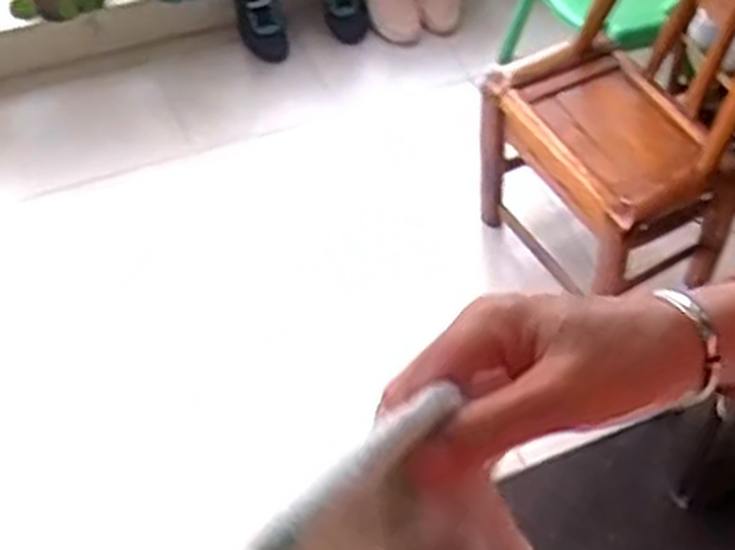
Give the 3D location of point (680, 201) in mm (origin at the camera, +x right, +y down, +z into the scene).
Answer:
(481, -114, 1464)

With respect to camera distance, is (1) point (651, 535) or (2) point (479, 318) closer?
(2) point (479, 318)

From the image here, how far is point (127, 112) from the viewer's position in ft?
6.73

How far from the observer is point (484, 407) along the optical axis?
1.081 feet

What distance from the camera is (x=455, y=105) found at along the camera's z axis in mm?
1978

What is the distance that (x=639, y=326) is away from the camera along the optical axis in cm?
33.8

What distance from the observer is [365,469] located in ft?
1.06

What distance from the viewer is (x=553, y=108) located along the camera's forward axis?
1.52 meters

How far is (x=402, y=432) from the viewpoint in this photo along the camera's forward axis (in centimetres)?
32.5

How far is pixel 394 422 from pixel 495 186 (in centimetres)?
139.0

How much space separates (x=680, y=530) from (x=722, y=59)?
0.82m

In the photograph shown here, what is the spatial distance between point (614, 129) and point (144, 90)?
977mm

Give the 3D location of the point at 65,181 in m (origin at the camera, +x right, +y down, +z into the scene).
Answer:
(-0.578, -0.179, 2.085)

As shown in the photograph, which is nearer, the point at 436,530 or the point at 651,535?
the point at 436,530

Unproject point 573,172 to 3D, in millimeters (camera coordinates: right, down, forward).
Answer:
(316, -156, 1480)

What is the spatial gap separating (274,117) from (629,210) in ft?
2.93

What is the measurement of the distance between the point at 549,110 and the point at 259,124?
723mm

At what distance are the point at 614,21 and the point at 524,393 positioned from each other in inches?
59.17

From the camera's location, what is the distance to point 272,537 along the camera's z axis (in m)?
0.31

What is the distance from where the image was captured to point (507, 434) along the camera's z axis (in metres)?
0.33
